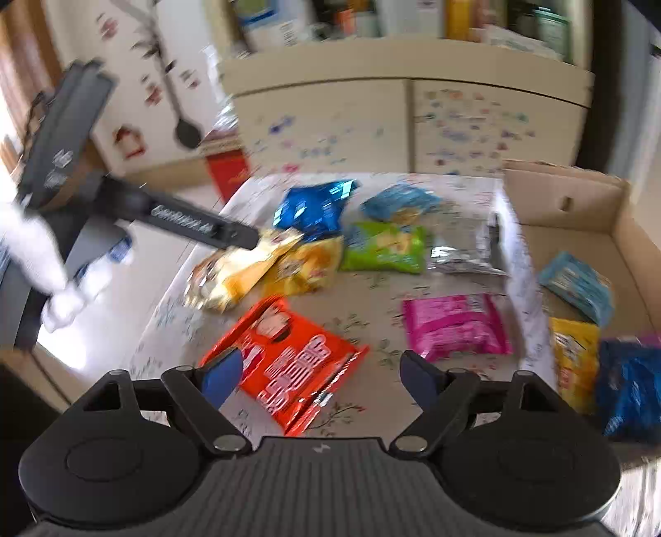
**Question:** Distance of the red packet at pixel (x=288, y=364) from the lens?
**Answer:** 23.7 centimetres

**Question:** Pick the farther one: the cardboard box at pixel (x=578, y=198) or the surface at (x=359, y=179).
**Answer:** the surface at (x=359, y=179)

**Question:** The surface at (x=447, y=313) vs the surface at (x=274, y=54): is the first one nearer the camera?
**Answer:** yes

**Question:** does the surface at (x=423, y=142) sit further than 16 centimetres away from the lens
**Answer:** yes

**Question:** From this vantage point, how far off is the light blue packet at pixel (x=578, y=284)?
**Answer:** 21.2 centimetres

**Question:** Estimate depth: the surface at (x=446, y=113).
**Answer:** 31.9 centimetres

